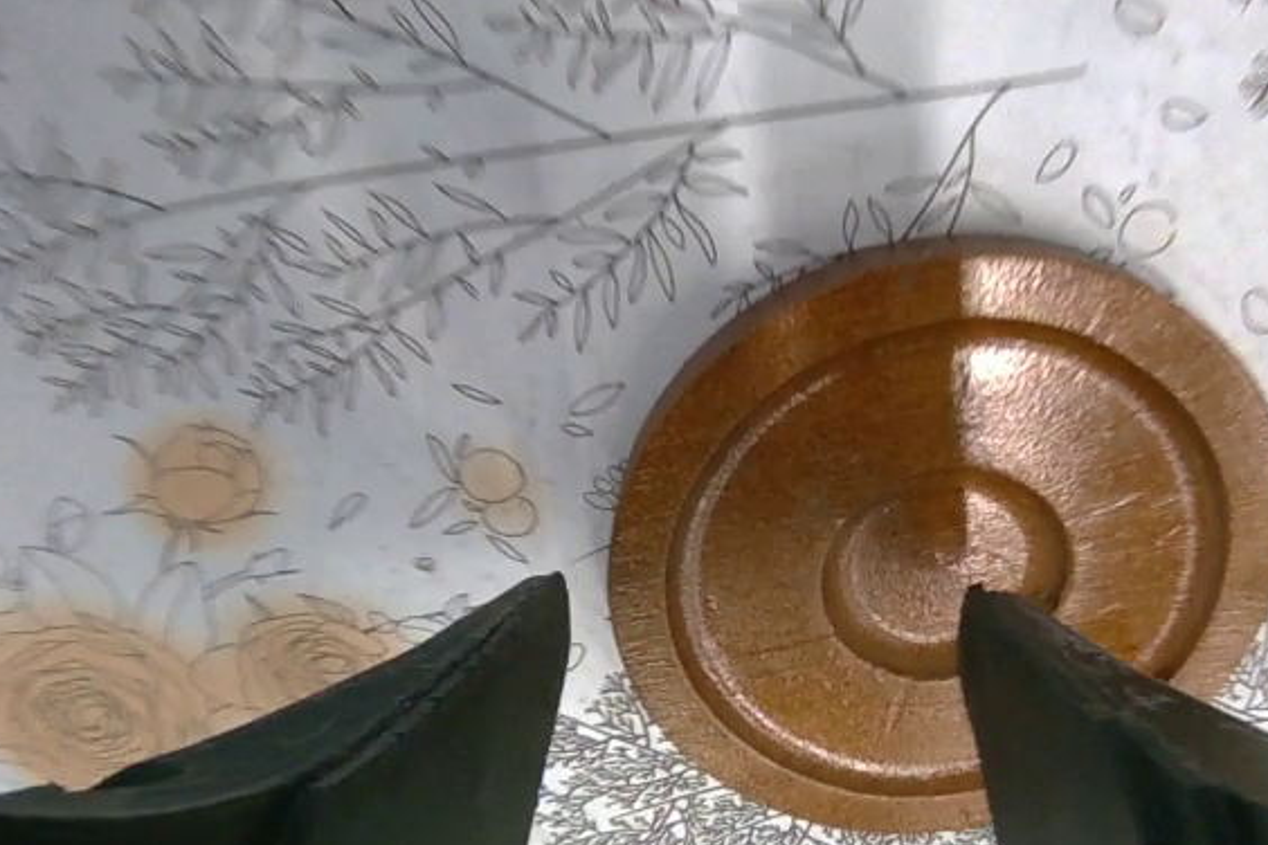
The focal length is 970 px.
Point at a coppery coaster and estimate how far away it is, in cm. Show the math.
Location: (967, 419)
Opposite edges: (640, 690), (1235, 358)
Size in pixels = sqrt((1235 - 640)**2 + (690 - 358)**2) = 681 px
Real size ~ 10.7 cm
Depth = focal length * real size / size in pixels = 970 * 10.7 / 681 = 15.2 cm
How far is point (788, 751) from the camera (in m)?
0.171
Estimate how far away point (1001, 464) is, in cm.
14.8
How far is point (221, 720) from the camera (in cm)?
17.3
